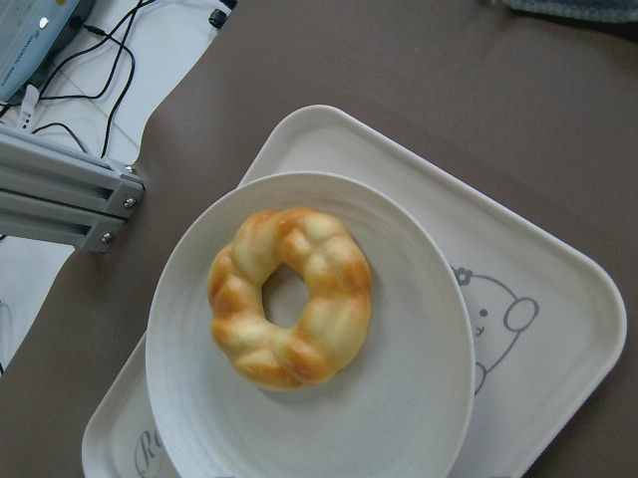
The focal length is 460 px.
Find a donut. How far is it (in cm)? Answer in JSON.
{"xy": [302, 356], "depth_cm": 22.9}
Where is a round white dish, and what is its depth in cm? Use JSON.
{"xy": [391, 417], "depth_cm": 24.0}
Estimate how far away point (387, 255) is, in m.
0.25
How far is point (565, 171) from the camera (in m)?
0.22
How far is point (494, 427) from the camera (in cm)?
21.9
